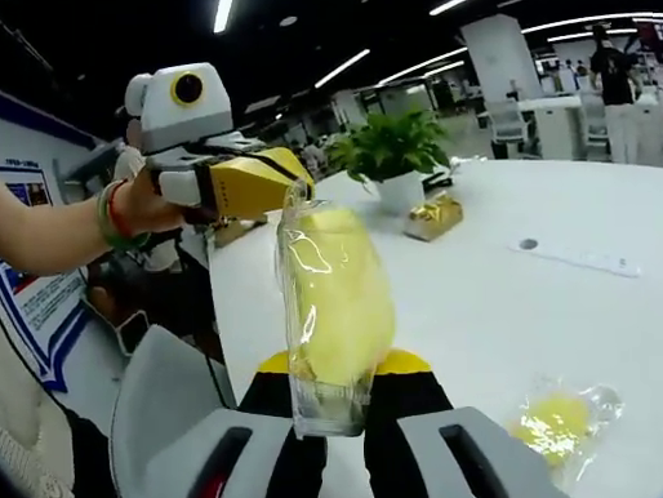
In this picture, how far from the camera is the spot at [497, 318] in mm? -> 347mm
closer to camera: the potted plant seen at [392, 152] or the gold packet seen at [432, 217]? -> the gold packet
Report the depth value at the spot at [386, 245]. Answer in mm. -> 705mm
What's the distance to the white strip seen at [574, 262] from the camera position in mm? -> 339mm
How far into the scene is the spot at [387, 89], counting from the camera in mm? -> 4910mm
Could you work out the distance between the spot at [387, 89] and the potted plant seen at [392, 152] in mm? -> 5273mm
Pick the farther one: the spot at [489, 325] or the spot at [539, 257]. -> the spot at [539, 257]
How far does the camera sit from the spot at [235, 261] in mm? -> 1075mm
